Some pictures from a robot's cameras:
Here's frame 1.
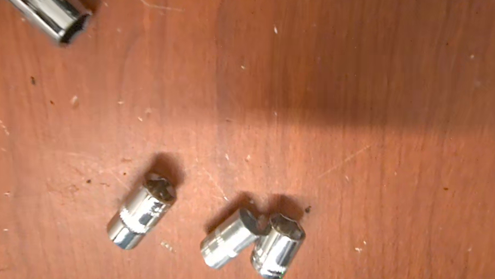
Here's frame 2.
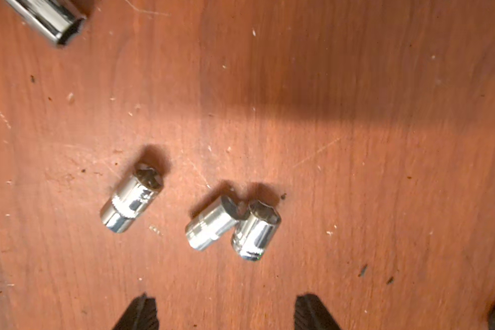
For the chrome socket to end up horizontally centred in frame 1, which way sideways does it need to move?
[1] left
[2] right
[2] right

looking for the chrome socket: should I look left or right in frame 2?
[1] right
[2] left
[2] left

